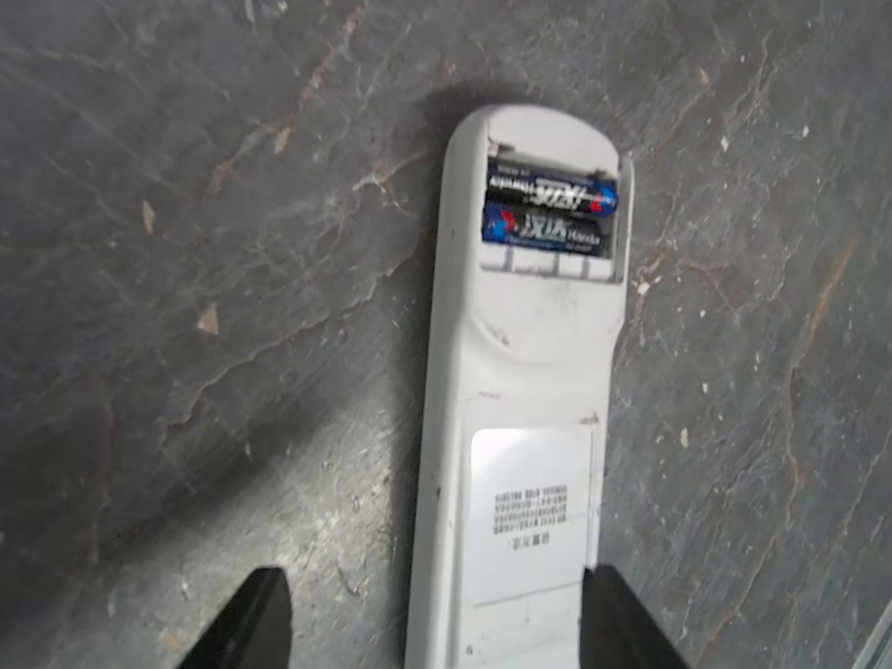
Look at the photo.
How far apart sideways are the gripper tips and the white remote control @ (527, 315), and in what direction?
(A) left 27 millimeters
(B) right 27 millimeters
B
For the dark blue-purple battery @ (515, 225), what's the left/right correction for the gripper?
(A) right 24 millimeters
(B) left 24 millimeters
A
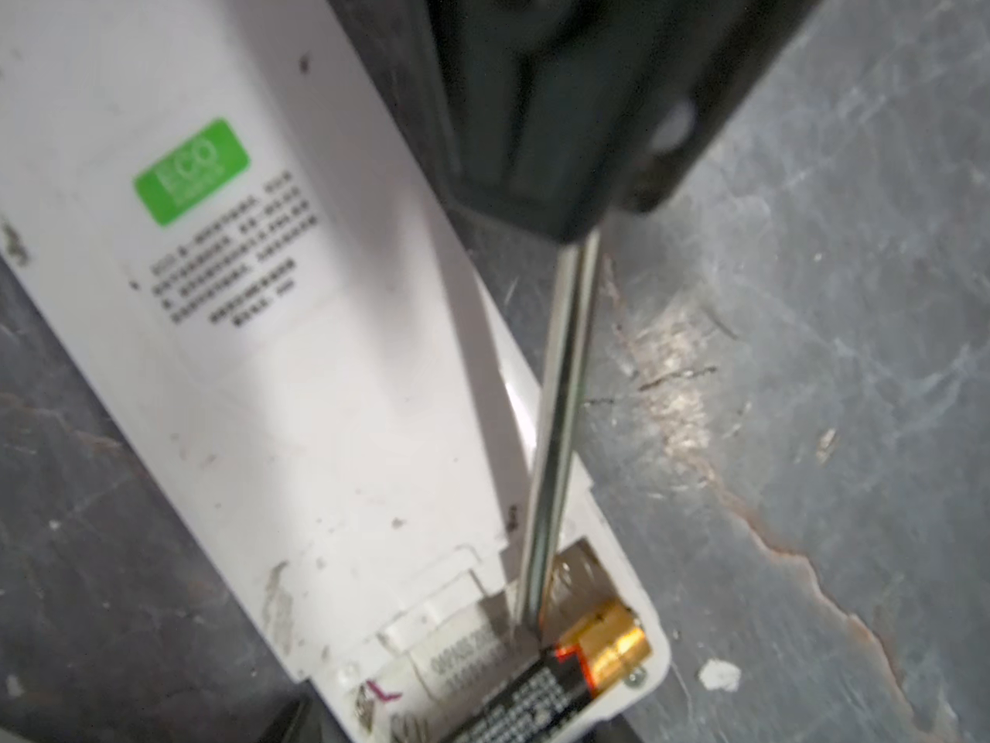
How far apart sideways are the gripper tips and the black-and-gold battery @ (602, 649), and in what direction?
(A) right 25 millimeters
(B) left 25 millimeters
A
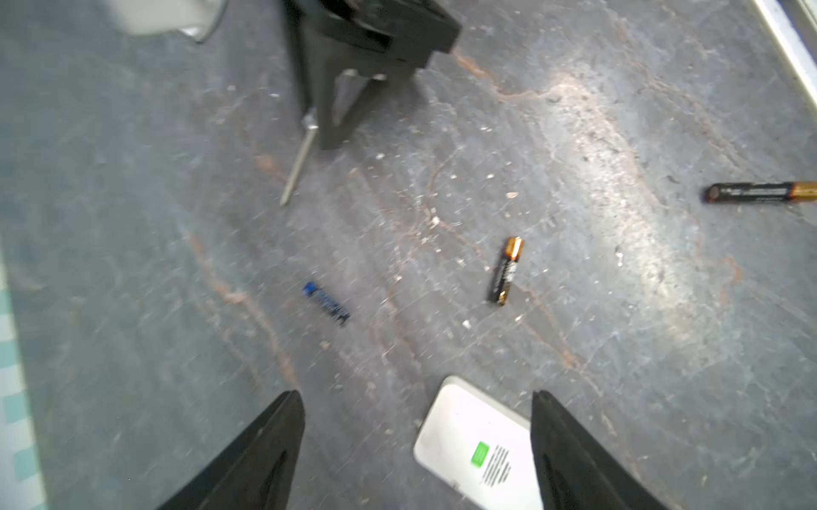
How far apart sideways are the gripper tips and the black-and-gold battery @ (506, 270), and in what direction?
(A) right 64 millimeters
(B) left 64 millimeters
A
